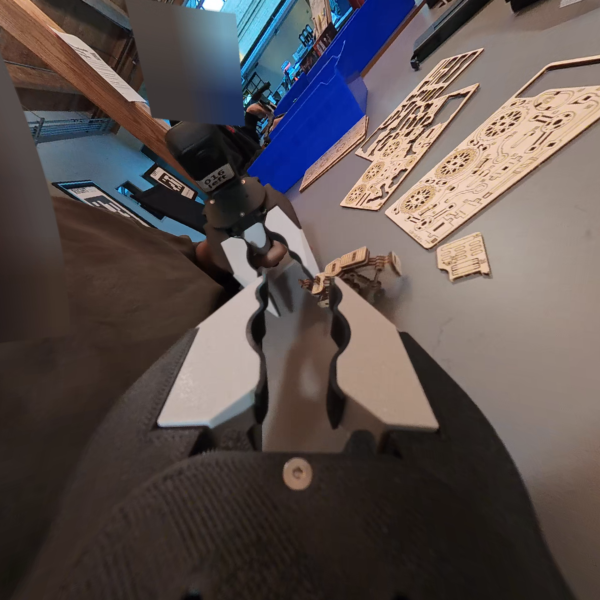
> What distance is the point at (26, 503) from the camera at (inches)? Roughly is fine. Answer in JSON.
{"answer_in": 6}
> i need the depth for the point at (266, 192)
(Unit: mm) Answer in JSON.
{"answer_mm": 280}
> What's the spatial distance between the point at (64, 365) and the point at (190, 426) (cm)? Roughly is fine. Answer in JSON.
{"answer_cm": 22}
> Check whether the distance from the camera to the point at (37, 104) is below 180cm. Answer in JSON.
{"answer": false}
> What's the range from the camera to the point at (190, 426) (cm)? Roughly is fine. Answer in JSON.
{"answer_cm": 6}
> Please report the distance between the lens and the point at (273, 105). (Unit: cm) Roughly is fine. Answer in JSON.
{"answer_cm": 419}
